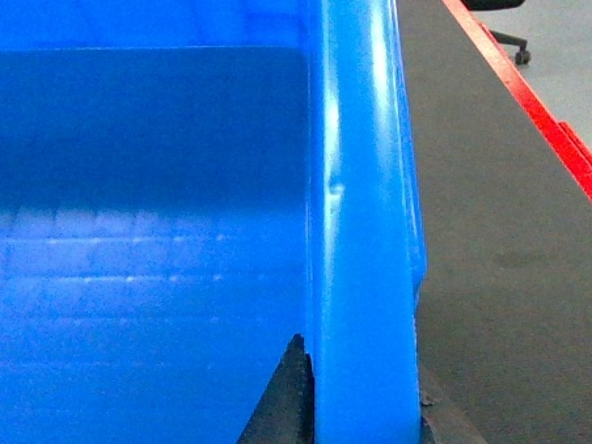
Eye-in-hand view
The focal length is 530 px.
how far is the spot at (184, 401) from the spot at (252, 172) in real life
0.117m.
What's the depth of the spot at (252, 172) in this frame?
0.275m.
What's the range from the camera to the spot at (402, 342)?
0.078m.
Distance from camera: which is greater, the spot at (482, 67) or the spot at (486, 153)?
The spot at (482, 67).
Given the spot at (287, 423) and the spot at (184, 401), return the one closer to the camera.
The spot at (287, 423).
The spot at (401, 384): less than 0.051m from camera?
No.
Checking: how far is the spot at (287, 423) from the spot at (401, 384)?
0.018m.
